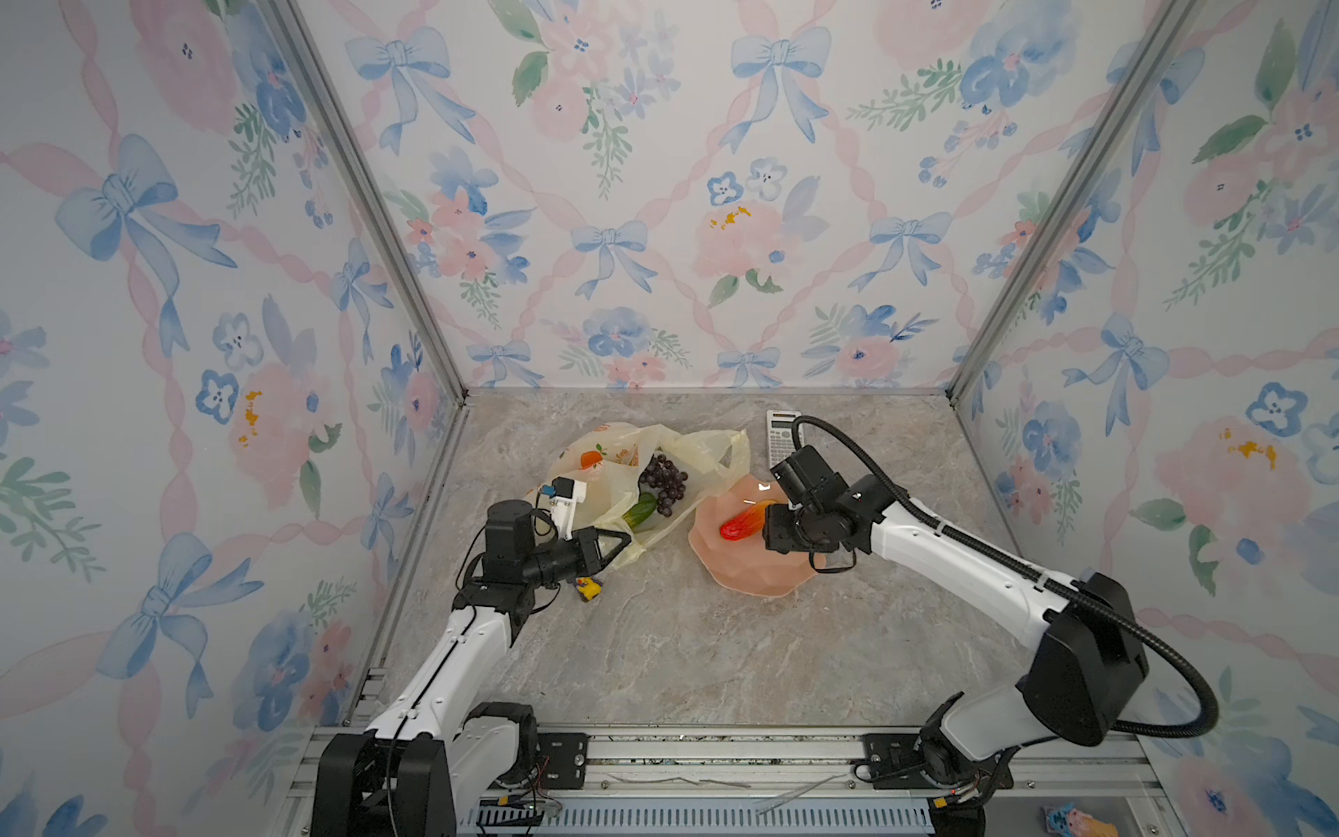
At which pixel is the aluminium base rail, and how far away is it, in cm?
(646, 781), 74.2 cm
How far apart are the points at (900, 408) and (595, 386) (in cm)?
73.2
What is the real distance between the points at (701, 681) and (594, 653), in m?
0.18
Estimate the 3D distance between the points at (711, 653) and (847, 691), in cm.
22.1
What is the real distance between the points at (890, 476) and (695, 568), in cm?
46.8
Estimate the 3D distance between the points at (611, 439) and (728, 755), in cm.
57.5
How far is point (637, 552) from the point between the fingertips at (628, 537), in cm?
3.3
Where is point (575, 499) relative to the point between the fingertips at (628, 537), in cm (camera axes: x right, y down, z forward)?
-7.2, -6.4, -4.8
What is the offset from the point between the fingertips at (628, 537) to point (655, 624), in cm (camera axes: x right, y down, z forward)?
4.0, 16.2, 7.6
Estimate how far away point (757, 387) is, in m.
1.29
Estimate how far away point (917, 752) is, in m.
0.75
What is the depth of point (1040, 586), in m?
0.47
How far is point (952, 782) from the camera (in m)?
0.67
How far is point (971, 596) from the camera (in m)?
0.51
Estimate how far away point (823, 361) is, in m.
1.23
